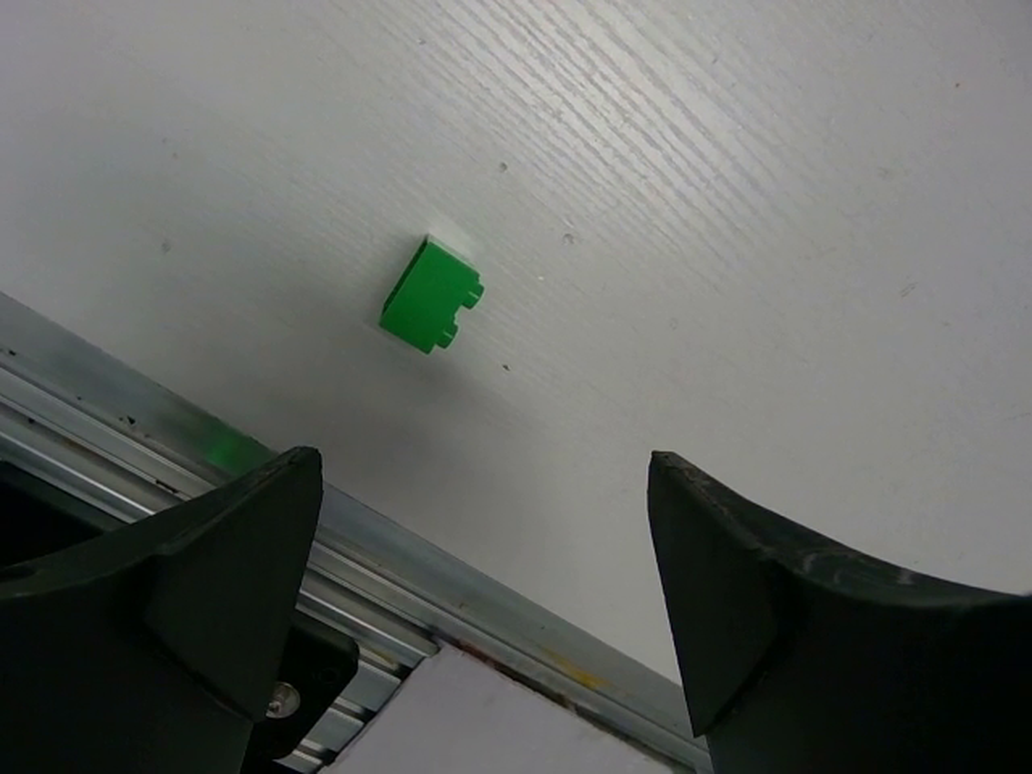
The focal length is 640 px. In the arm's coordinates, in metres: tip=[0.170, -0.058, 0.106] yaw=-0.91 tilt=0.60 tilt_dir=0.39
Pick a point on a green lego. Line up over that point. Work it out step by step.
Green lego: at (439, 282)
Where the gripper would land: (446, 360)
Offset right in the image ≈ -0.004 m
Offset up in the image ≈ 0.034 m
Image right, in the arm's axes = (cos(yaw), sin(yaw)) = (cos(-0.91), sin(-0.91)) = (0.614, -0.790)
Image up, in the arm's axes = (-sin(yaw), cos(yaw)) = (0.790, 0.614)
Move = offset right × image right + offset up × image up = -0.004 × (0.614, -0.790) + 0.034 × (0.790, 0.614) = (0.024, 0.024) m
New position = tip + move = (0.170, -0.058) + (0.024, 0.024) = (0.194, -0.034) m
Length of the move = √(0.024² + 0.024²) = 0.034 m
Already lined up (within 0.02 m)? 0.034 ≥ 0.02, so no
